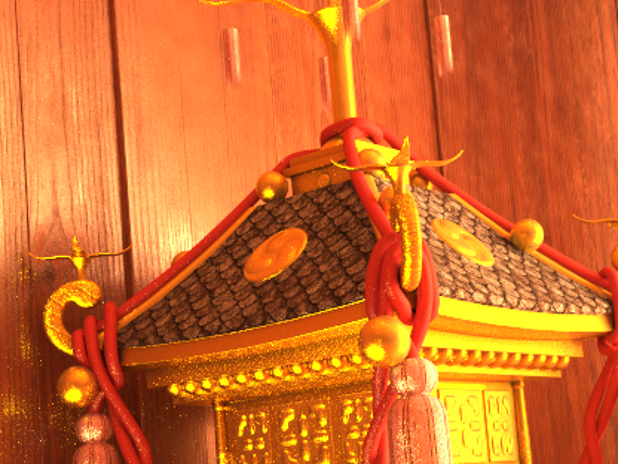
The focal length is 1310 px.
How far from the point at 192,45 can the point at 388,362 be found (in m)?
0.86

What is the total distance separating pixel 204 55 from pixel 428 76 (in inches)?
24.3

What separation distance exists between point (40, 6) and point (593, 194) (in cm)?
154

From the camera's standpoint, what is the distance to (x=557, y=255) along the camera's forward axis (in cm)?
174

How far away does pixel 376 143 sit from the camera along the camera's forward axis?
5.74 feet

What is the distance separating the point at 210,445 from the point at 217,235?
0.35m

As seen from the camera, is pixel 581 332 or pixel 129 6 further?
pixel 129 6

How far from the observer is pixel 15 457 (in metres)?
1.61

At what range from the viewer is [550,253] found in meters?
1.74

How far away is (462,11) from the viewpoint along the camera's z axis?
2.65 metres

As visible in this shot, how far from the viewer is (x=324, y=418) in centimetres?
155

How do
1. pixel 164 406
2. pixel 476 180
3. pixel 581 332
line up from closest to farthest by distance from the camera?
1. pixel 581 332
2. pixel 164 406
3. pixel 476 180

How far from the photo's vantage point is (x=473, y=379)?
162 cm

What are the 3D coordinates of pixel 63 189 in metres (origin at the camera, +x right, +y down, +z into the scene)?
(-0.33, -0.06, 1.77)

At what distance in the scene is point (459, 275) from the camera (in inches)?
58.8

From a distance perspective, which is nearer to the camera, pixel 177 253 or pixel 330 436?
pixel 330 436

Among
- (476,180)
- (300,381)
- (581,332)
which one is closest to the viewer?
(300,381)

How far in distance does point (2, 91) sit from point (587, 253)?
1.55 metres

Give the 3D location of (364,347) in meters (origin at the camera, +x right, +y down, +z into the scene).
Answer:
(0.06, 0.12, 1.31)

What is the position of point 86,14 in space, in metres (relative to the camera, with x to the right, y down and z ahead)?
(-0.31, -0.30, 1.87)

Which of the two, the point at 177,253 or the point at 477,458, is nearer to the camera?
the point at 477,458

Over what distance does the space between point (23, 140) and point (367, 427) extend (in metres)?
0.61

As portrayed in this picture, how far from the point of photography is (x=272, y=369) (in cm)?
153
